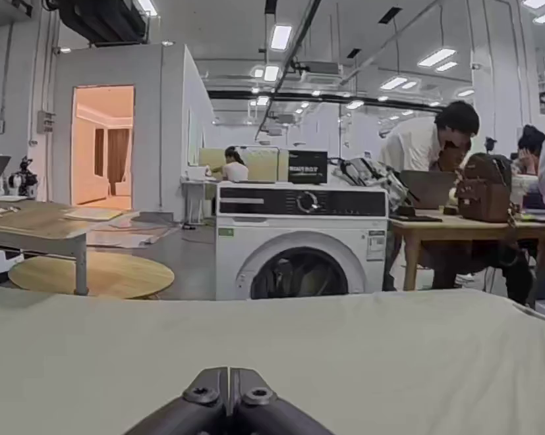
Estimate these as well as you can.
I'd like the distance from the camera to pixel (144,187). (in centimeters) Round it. Roughly 594 cm
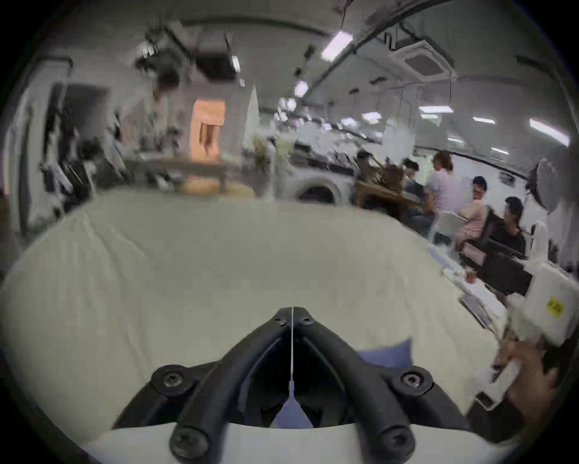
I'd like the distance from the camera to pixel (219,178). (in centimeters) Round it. Roughly 111 cm
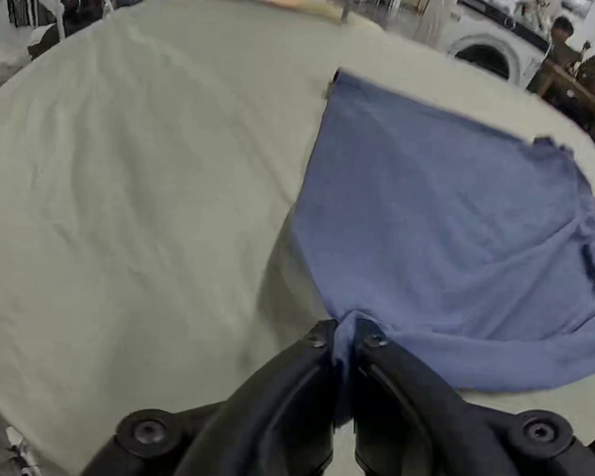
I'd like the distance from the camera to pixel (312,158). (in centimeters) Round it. Roughly 27 cm
